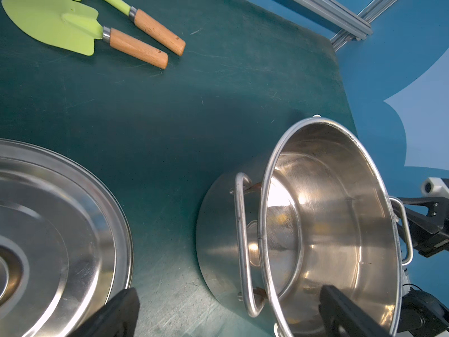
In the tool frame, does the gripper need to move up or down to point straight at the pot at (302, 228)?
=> down
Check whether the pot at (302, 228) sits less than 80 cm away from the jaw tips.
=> yes
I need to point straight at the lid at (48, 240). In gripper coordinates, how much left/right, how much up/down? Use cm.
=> 18.9 left, then 5.6 down
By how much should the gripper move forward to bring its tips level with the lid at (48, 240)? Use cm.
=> 8.4
